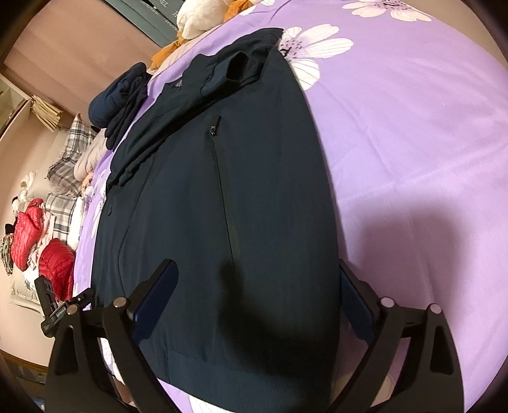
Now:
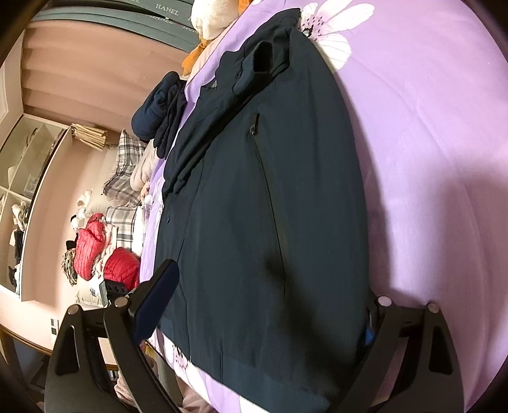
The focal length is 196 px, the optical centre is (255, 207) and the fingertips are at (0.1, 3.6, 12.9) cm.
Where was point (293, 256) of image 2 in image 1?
[245, 254]
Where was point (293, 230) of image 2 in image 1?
[245, 229]
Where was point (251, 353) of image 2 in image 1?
[200, 346]
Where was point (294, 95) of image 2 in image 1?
[260, 106]
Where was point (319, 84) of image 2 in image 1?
[287, 100]
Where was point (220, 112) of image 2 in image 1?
[183, 110]
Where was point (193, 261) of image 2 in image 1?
[137, 256]
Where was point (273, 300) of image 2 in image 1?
[222, 297]
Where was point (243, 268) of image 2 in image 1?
[191, 265]
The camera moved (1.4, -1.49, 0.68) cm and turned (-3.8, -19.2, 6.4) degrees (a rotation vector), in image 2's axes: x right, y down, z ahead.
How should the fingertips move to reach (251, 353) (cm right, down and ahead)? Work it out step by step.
Match in image 1: (200, 346)
Lens distortion: too large to triangulate
Depth ≈ 12.3 cm
Right of the camera ≈ -0.3 cm
Down from the camera ≈ 11.5 cm
From the fingertips = (right, down, depth) - fingertips = (-0.3, 11.5, 12.3) - (0.1, 3.6, 12.9) = (-0.4, 7.9, -0.6) cm
Between the fingers? no
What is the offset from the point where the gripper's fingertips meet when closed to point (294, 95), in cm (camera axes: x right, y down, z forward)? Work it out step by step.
Match in image 1: (260, 106)
Lens distortion: too large to triangulate
Depth ≈ 15.9 cm
Right of the camera ≈ 3.7 cm
Down from the camera ≈ -10.4 cm
From the fingertips = (right, down, depth) - fingertips = (3.7, -10.4, 15.9) - (0.1, 3.6, 12.9) = (3.6, -14.0, 3.0) cm
Between the fingers? no
